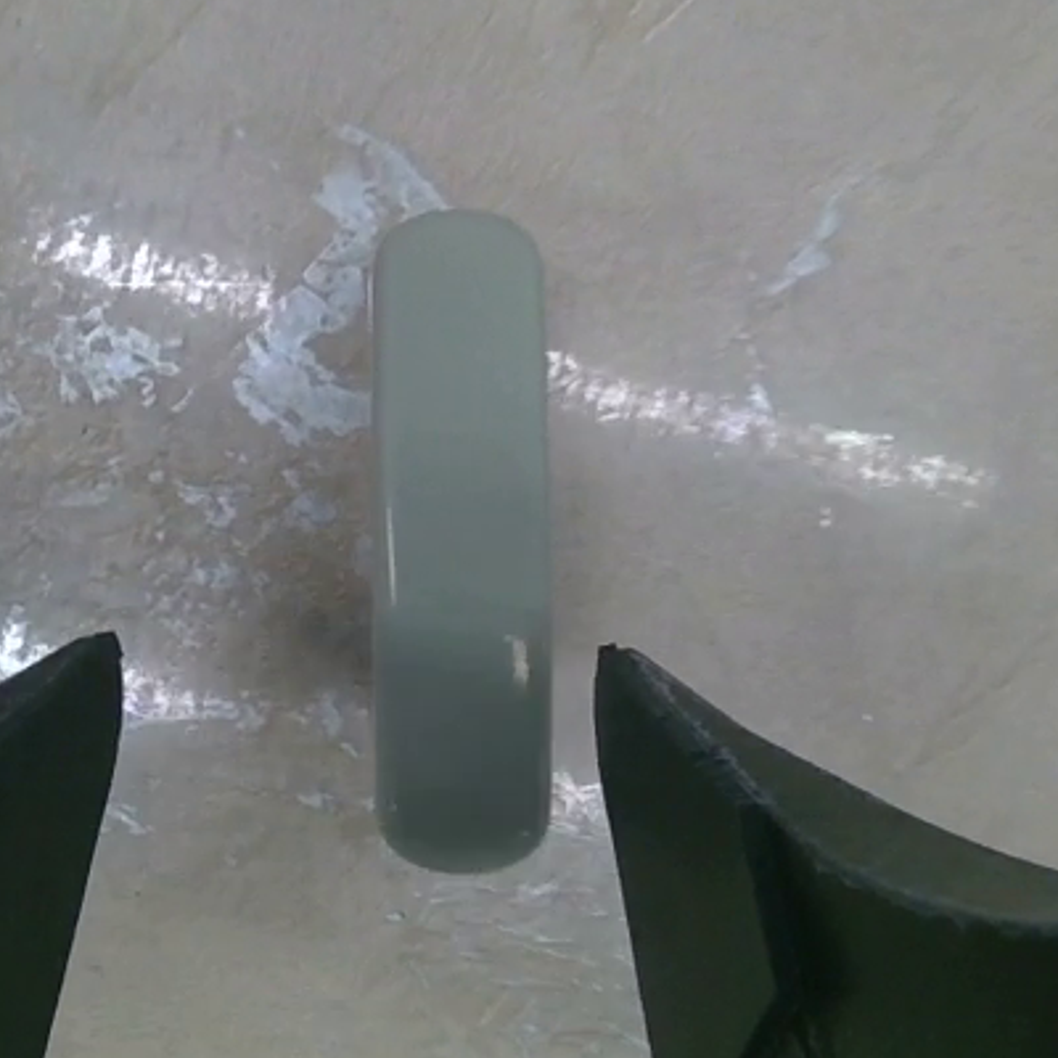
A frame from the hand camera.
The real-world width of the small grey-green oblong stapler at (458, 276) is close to 1.0 inches.
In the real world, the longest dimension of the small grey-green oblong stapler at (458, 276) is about 4.0 inches.
